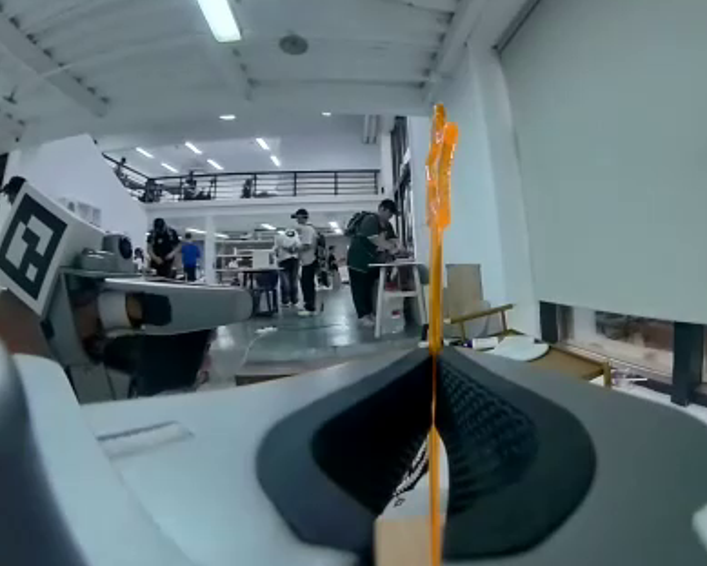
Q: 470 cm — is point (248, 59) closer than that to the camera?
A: Yep
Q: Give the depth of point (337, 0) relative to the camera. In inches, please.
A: Point (337, 0) sits about 51.8 in away.
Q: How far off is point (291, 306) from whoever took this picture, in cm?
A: Roughly 436.9 cm from the viewpoint.
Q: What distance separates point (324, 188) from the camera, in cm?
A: Around 431.1 cm.
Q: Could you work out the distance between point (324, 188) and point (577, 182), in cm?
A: I get 384.6 cm.
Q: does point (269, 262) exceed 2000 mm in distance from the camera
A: Yep
